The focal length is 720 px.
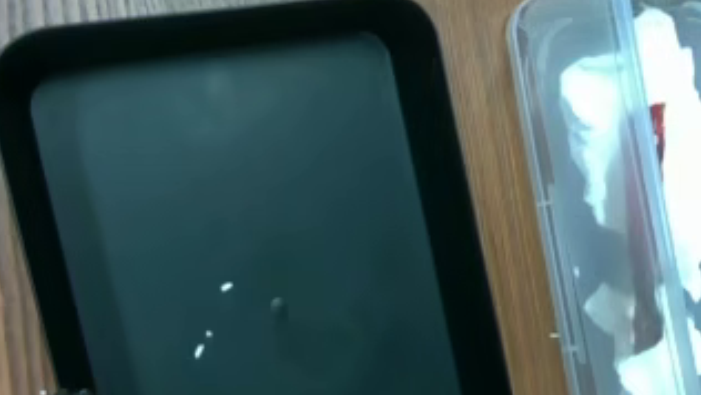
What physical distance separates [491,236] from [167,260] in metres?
0.17

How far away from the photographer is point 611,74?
322mm

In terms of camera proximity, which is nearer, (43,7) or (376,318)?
(43,7)

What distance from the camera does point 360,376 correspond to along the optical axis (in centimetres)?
36.9

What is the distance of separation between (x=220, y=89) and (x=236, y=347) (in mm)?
121

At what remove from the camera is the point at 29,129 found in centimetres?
32.9

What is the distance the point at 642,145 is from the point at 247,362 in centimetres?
20.9

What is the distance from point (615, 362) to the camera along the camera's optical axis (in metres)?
0.38

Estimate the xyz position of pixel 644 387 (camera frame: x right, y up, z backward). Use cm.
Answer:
(15.3, -9.9, -35.8)

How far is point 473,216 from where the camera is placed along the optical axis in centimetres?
36.5

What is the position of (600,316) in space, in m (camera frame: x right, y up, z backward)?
(0.141, -0.067, -0.393)

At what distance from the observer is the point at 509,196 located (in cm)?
39.7

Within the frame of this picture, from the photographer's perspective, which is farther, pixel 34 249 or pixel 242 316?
pixel 242 316

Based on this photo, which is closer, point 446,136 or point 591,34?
point 591,34

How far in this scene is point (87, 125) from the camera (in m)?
0.34

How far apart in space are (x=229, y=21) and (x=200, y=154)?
63 mm

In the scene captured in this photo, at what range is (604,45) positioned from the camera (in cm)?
32.3

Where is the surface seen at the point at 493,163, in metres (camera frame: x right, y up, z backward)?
(0.080, 0.019, -0.394)

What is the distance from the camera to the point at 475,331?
0.37 metres

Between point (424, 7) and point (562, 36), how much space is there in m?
0.07

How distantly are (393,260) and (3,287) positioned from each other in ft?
0.57
